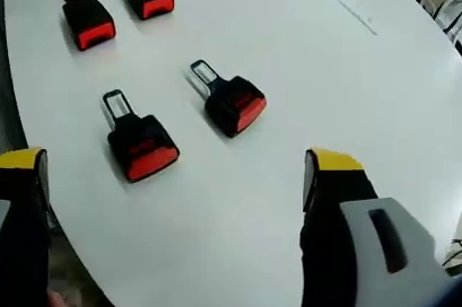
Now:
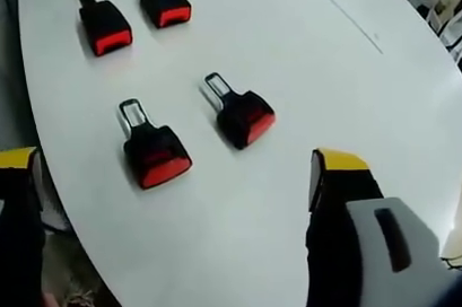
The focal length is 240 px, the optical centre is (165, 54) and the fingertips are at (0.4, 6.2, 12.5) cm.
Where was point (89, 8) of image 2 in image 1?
[73, 4]
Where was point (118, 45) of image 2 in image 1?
[101, 39]
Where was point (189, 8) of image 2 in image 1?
out of view
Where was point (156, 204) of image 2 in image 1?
[144, 197]
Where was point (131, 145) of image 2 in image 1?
[115, 136]
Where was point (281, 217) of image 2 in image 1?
[278, 207]
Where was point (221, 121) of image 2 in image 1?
[209, 108]
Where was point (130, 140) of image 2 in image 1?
[114, 132]
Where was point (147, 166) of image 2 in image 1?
[133, 157]
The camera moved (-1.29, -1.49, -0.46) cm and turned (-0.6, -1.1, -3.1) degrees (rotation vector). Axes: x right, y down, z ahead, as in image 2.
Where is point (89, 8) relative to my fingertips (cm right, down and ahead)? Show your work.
Same point in image 1: (73, 4)
Lens distortion: too large to triangulate
Depth by eye ≈ 30.1 cm
Right of the camera ≈ -10.0 cm
Down from the camera ≈ -6.1 cm
From the fingertips = (right, down, depth) − fingertips = (-10.0, -6.1, 30.1) − (0.4, 6.2, 12.5) = (-10.4, -12.3, 17.6) cm
Between the fingers? no
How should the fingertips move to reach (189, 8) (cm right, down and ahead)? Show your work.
Same point in image 1: out of view, so can't triangulate
Depth by eye ≈ 32.5 cm
Right of the camera ≈ 3.2 cm
Down from the camera ≈ -6.4 cm
From the fingertips = (right, down, depth) − fingertips = (3.2, -6.4, 32.5) − (0.4, 6.2, 12.5) = (2.8, -12.6, 20.0) cm
Between the fingers? no
